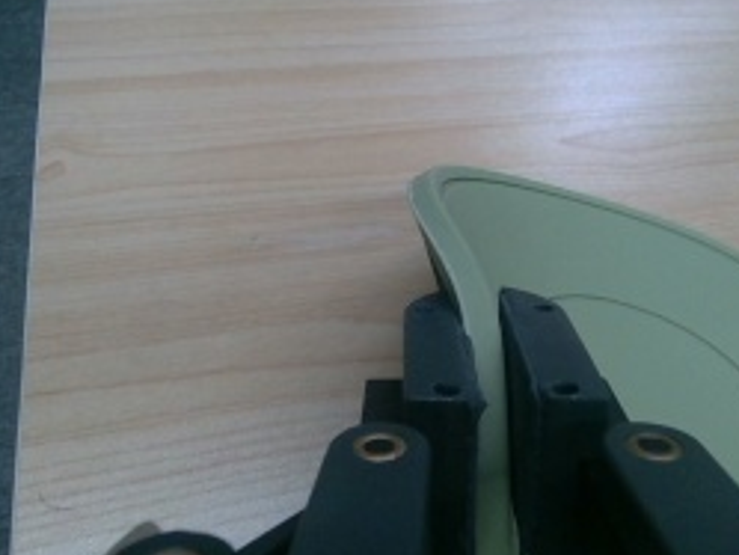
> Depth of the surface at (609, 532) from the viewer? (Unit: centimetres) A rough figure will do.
Its depth is about 7 centimeters.
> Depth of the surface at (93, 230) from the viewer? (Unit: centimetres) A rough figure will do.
Its depth is about 18 centimeters.
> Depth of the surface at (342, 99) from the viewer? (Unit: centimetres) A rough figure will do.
Its depth is about 22 centimeters.
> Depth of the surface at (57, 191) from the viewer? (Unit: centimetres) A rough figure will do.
Its depth is about 19 centimeters.
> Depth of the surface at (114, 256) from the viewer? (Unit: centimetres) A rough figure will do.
Its depth is about 18 centimeters.
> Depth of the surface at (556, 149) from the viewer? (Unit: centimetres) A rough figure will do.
Its depth is about 21 centimeters.
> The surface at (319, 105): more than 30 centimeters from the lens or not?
No.
